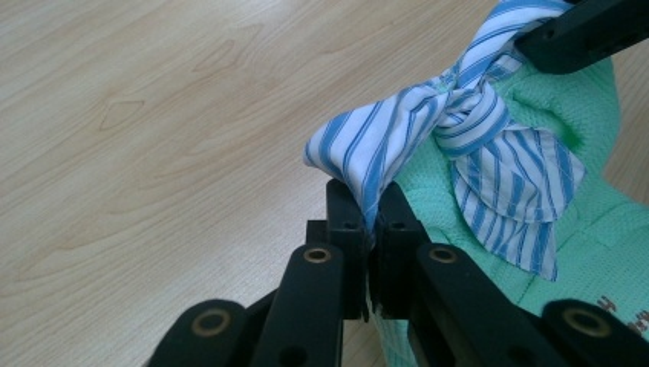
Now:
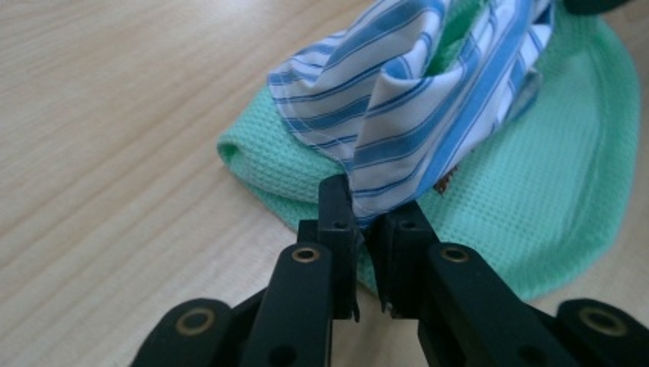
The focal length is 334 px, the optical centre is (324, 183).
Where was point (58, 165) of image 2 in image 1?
hidden
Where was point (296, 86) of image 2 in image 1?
hidden
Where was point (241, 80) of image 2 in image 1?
hidden
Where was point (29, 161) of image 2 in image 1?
hidden
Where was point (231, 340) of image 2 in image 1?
on the gripper
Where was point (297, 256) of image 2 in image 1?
on the gripper
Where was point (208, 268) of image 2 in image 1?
out of view
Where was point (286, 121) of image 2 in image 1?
hidden
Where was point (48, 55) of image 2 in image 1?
[212, 208]
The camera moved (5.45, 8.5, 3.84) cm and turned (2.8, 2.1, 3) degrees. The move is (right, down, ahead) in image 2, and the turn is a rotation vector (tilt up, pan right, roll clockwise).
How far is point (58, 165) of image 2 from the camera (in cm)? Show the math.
Match in image 1: hidden, so can't triangulate
Estimated depth ≈ 12.8 cm
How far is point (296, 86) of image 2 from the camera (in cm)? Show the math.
Match in image 1: hidden, so can't triangulate
Estimated depth ≈ 9.0 cm
